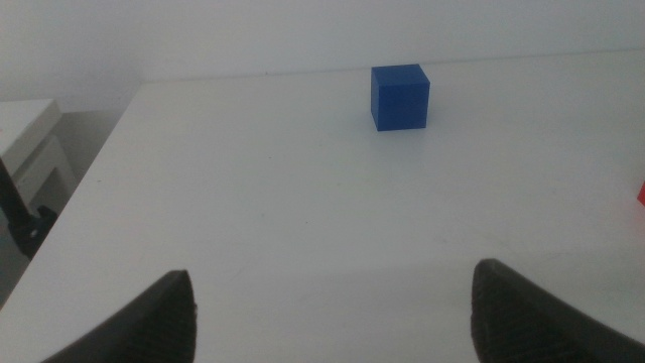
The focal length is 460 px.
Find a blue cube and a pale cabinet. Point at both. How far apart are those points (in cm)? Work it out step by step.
Blue cube: pixel (400, 98), depth: about 44.4 cm
Pale cabinet: pixel (24, 141), depth: about 52.0 cm
Offset across the image: about 41.5 cm
Depth offset = 52.0 - 44.4 = 7.6 cm
Distance = sqrt(offset across the image^2 + depth offset^2) = sqrt(41.5^2 + 7.6^2) = 42.2 cm
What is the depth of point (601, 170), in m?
0.395
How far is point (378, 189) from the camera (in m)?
0.393
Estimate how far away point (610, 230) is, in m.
0.335
